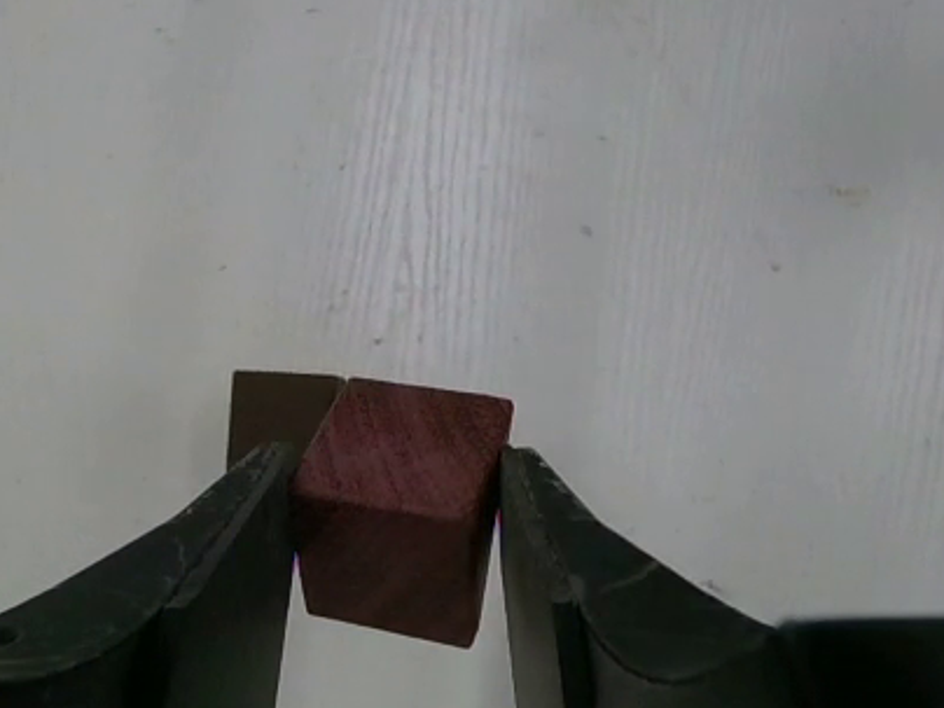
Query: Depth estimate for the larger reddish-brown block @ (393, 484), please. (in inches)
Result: Close to 5.4 in.
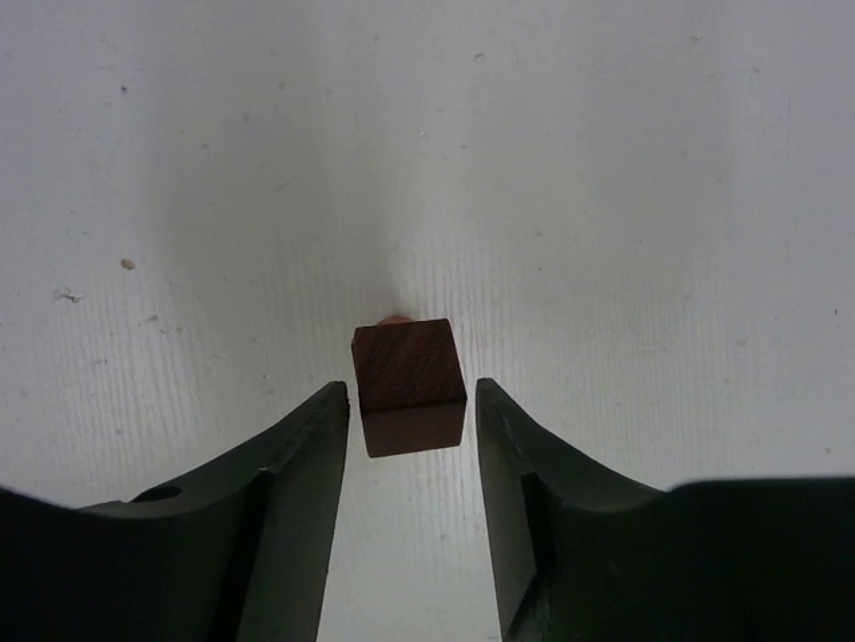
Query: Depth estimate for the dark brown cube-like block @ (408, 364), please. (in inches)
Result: Close to 5.8 in.
